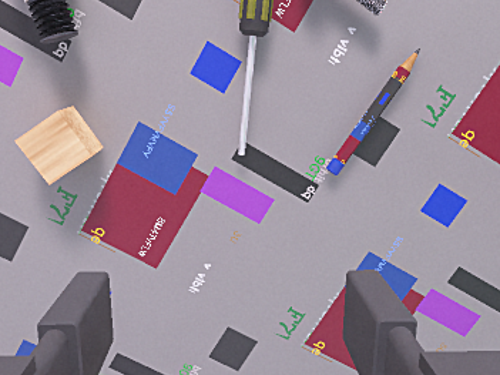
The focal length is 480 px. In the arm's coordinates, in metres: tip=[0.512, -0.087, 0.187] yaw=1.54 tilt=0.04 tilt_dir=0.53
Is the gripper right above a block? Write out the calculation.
Block: at (59, 144)
Going straight down, the gripper lands at: (220, 142)
Offset right in the picture ≈ -0.108 m
Offset up in the picture ≈ 0.005 m
Picture right, in the arm's axes = (cos(yaw), sin(yaw)) = (cos(1.54), sin(1.54)) = (0.031, 1.000)
Picture up, in the arm's axes = (-sin(yaw), cos(yaw)) = (-1.000, 0.031)
Move = offset right · picture right + offset up · picture up = -0.108 · (0.031, 1.000) + 0.005 · (-1.000, 0.031) = (-0.008, -0.108) m
Target = tip + move = (0.512, -0.087) + (-0.008, -0.108) = (0.504, -0.195) m
Distance to move = √((-0.008)² + (-0.108)²) = 0.108 m
Lined up (within 0.02 m)? 0.108 ≥ 0.02, so no
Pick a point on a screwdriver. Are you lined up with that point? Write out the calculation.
Screwdriver: at (255, 6)
Going straight down, the gripper lands at: (220, 142)
Offset right in the picture ≈ 0.024 m
Offset up in the picture ≈ 0.094 m
Picture right, in the arm's axes = (cos(yaw), sin(yaw)) = (cos(1.54), sin(1.54)) = (0.031, 1.000)
Picture up, in the arm's axes = (-sin(yaw), cos(yaw)) = (-1.000, 0.031)
Move = offset right · picture right + offset up · picture up = 0.024 · (0.031, 1.000) + 0.094 · (-1.000, 0.031) = (-0.093, 0.027) m
Target = tip + move = (0.512, -0.087) + (-0.093, 0.027) = (0.419, -0.060) m
Distance to move = √((-0.093)² + 0.027²) = 0.097 m
Lined up (within 0.02 m)? 0.097 ≥ 0.02, so no
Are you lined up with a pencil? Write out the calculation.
Pencil: at (372, 114)
Going straight down, the gripper lands at: (220, 142)
Offset right in the picture ≈ 0.111 m
Offset up in the picture ≈ 0.021 m
Picture right, in the arm's axes = (cos(yaw), sin(yaw)) = (cos(1.54), sin(1.54)) = (0.031, 1.000)
Picture up, in the arm's axes = (-sin(yaw), cos(yaw)) = (-1.000, 0.031)
Move = offset right · picture right + offset up · picture up = 0.111 · (0.031, 1.000) + 0.021 · (-1.000, 0.031) = (-0.018, 0.112) m
Target = tip + move = (0.512, -0.087) + (-0.018, 0.112) = (0.494, 0.025) m
Distance to move = √((-0.018)² + 0.112²) = 0.113 m
Lined up (within 0.02 m)? 0.113 ≥ 0.02, so no
